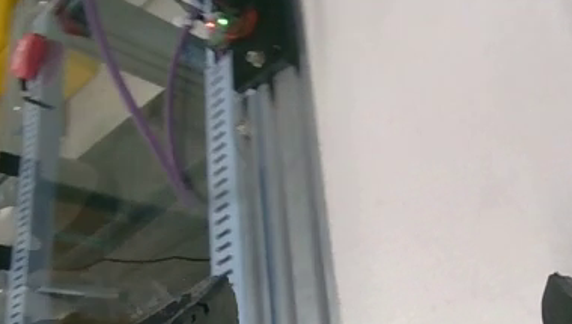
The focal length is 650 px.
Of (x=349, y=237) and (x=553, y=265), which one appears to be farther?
(x=349, y=237)

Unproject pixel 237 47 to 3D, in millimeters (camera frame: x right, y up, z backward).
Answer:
(-38, 94, -565)

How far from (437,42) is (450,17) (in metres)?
0.018

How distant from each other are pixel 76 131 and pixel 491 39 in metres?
0.603

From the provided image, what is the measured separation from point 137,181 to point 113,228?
2.26 inches

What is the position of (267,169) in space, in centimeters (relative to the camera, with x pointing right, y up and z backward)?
(-1.2, -0.6, -50.1)

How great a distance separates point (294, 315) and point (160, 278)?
0.225 m

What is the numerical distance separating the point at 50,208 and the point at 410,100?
544 millimetres

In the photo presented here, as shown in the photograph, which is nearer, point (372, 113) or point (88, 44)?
point (372, 113)

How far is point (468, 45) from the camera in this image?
15.15 inches

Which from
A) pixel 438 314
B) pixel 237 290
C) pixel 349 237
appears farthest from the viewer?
pixel 237 290

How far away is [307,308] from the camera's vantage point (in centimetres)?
42.7

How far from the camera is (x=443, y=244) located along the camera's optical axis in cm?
35.7

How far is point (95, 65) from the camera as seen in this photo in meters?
0.858

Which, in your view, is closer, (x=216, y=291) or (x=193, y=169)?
(x=216, y=291)

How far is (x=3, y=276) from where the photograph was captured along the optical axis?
81.4 centimetres

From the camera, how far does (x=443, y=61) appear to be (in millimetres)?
397

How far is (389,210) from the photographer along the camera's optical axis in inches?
15.58

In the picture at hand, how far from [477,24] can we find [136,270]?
42.4 cm

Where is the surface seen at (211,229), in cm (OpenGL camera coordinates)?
(-5.7, -5.5, -53.6)

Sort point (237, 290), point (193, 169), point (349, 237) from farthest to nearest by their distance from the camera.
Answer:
point (193, 169) > point (237, 290) > point (349, 237)

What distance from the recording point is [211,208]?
544 mm

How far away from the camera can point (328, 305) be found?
41.2 centimetres
